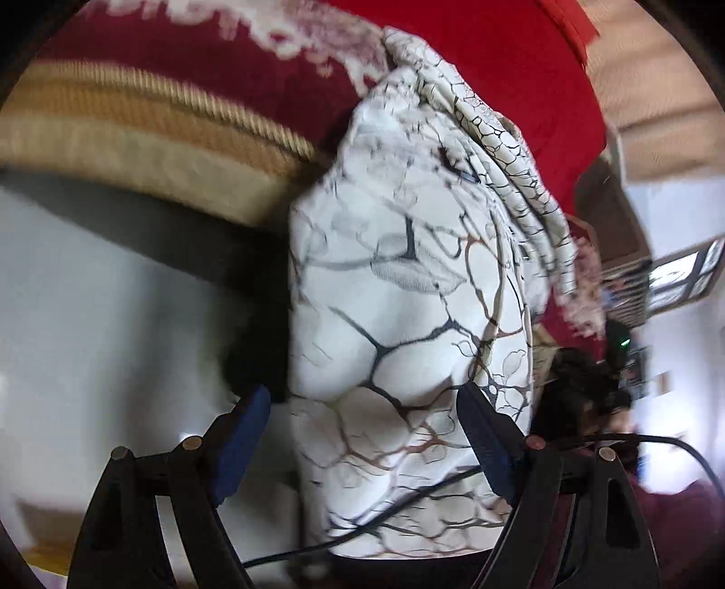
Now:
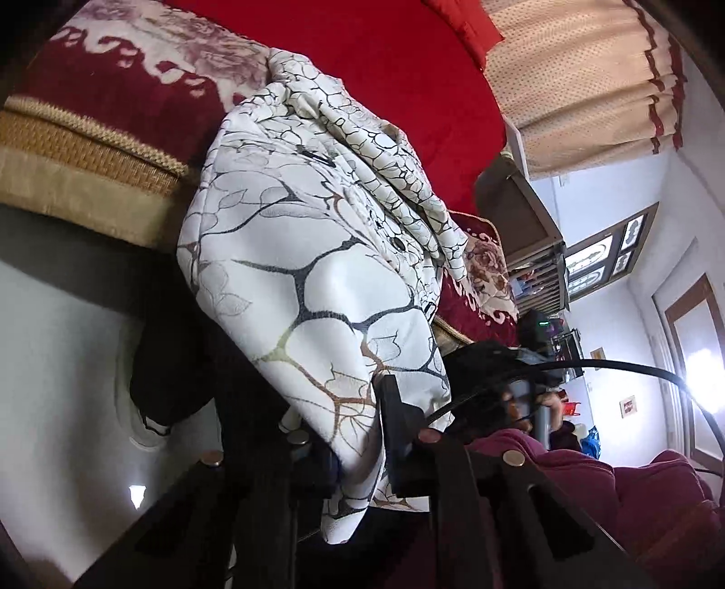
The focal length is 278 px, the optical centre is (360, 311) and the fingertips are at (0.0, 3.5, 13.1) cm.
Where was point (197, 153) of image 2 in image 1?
[329, 138]
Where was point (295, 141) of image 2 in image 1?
[433, 136]
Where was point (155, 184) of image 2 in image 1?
[281, 167]
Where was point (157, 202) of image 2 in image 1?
[280, 184]
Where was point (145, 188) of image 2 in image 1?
[265, 169]
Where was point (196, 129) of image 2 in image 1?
[328, 112]
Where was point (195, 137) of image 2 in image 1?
[327, 120]
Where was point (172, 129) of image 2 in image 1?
[299, 109]
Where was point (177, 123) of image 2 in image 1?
[304, 104]
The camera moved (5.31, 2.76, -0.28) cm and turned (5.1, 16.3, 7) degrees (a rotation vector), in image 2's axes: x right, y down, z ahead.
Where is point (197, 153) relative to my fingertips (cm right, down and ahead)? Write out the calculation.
In image 1: (329, 138)
Lens distortion: too large to triangulate
Depth ≈ 18.4 cm
Right of the camera ≈ -14.3 cm
Down from the camera ≈ -13.9 cm
Offset = (right, down, depth) - fingertips = (-14.3, -13.9, 18.4) - (0.0, 3.5, 13.1) = (-14.3, -17.4, 5.3) cm
Between the fingers? no
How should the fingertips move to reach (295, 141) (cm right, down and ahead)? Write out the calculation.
In image 1: (433, 136)
Lens distortion: too large to triangulate
Depth ≈ 25.0 cm
Right of the camera ≈ -6.9 cm
Down from the camera ≈ -18.1 cm
Offset = (right, down, depth) - fingertips = (-6.9, -18.1, 25.0) - (0.0, 3.5, 13.1) = (-6.9, -21.6, 11.9) cm
Between the fingers? no
